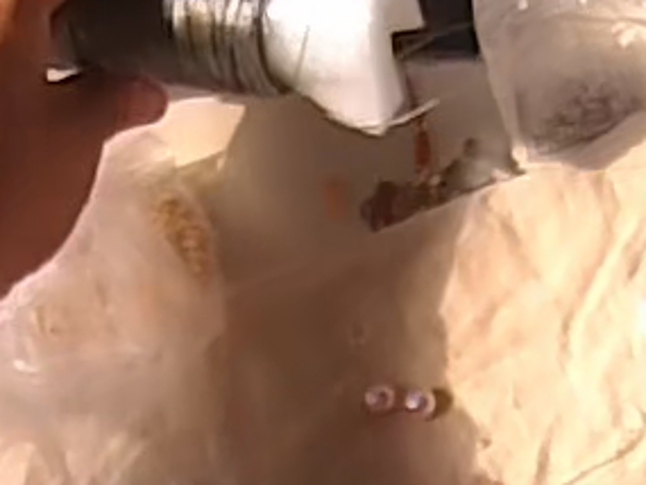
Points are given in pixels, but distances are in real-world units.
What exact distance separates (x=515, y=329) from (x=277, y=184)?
0.320ft

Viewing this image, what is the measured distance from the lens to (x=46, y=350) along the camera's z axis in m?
0.416

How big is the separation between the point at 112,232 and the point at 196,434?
6.8cm

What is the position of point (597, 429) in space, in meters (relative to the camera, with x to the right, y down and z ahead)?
(0.081, 0.055, 0.388)

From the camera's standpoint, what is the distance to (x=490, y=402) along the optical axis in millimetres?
397

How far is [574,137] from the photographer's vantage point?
0.440 meters

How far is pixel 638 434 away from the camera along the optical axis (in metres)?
0.385

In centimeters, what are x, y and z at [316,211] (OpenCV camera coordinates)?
(-0.2, -1.0, 44.1)

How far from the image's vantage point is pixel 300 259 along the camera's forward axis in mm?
431

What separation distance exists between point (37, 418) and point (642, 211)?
19.8 cm

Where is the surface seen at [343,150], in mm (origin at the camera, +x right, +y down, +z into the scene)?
(7, -32, 452)

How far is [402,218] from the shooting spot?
1.423ft

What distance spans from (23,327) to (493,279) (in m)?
0.148

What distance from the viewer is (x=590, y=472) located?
38.2cm

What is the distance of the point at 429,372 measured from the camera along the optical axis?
0.404 meters

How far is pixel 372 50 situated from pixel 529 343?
11.2 cm

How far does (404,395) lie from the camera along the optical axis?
397mm
